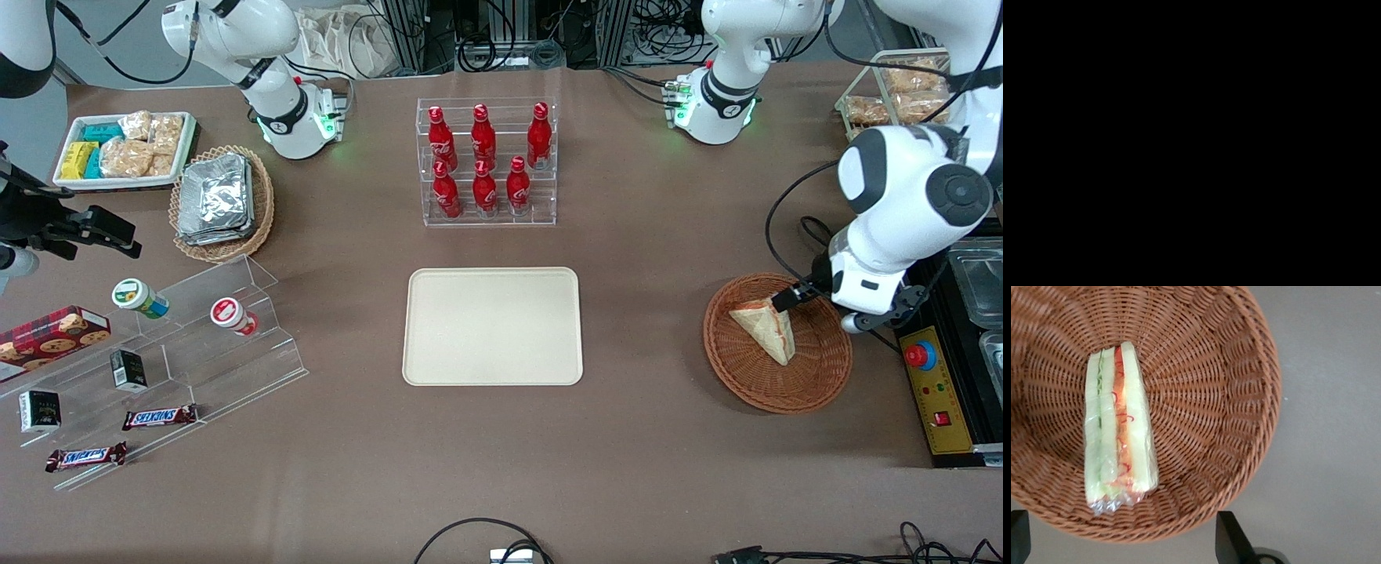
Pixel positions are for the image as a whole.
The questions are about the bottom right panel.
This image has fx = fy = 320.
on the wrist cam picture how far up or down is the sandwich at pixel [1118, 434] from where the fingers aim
Up: 2.1 cm

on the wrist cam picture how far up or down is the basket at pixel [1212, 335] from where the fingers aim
Up: 10.3 cm

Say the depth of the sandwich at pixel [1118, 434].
Approx. 25.1 cm

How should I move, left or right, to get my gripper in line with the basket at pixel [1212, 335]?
Right

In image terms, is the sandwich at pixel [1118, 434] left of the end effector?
Yes

